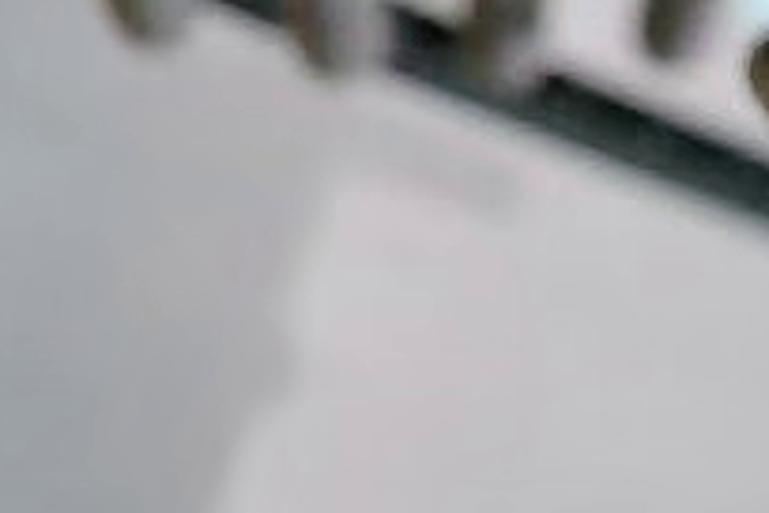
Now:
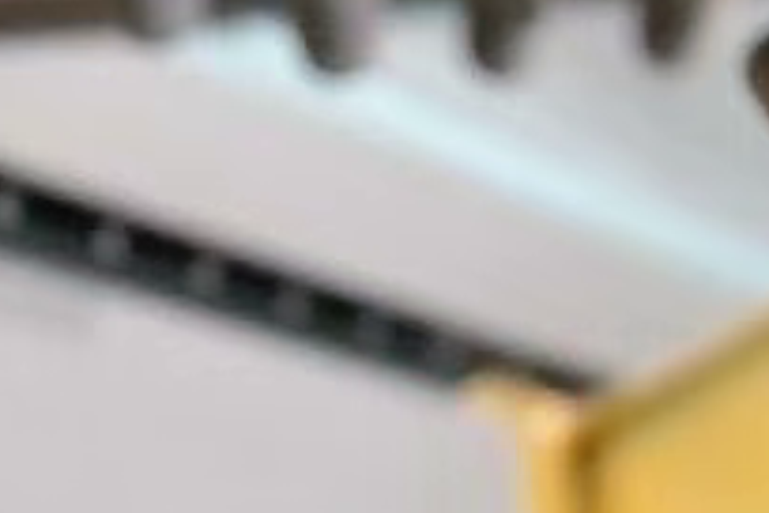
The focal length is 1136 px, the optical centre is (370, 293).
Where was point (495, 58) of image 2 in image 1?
on the gripper
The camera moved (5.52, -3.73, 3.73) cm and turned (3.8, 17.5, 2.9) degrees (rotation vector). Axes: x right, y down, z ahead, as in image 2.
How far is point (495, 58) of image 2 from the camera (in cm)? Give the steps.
In image 1: it moves with the camera, so can't triangulate
Depth by eye: about 15.7 cm
